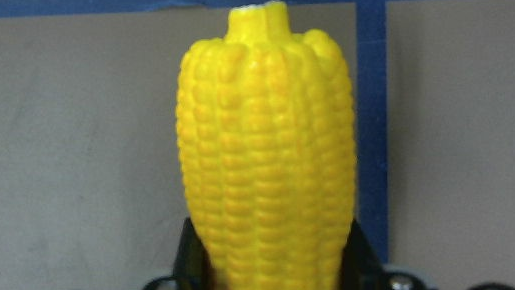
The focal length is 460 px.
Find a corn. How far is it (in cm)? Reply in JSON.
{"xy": [265, 110], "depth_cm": 11.5}
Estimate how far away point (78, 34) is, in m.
0.165
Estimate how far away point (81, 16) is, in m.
0.165
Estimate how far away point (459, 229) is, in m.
0.165
